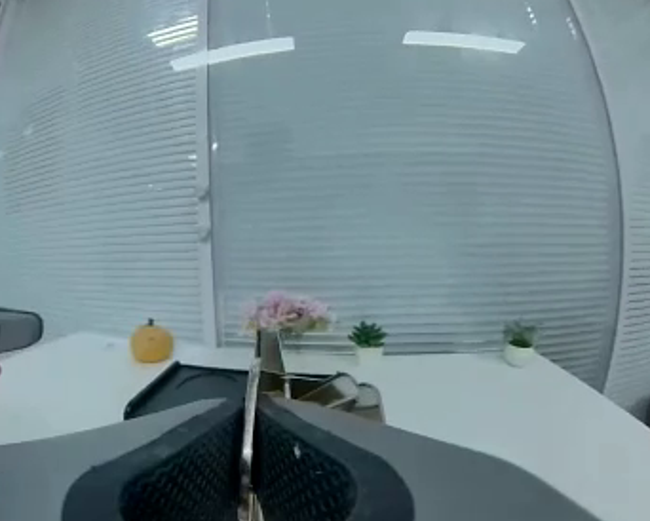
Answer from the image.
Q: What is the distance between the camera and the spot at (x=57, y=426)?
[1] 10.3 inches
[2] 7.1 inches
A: [1]
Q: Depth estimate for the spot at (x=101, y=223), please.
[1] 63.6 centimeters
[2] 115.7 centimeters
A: [1]
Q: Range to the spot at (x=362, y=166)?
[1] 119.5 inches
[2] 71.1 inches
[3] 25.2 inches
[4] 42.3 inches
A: [3]
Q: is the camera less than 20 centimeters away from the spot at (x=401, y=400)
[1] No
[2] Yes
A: [1]
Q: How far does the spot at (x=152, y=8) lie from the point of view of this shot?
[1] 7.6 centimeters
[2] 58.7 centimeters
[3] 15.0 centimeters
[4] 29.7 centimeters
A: [2]
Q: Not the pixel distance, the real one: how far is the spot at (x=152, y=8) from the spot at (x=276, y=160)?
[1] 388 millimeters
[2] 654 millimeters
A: [2]
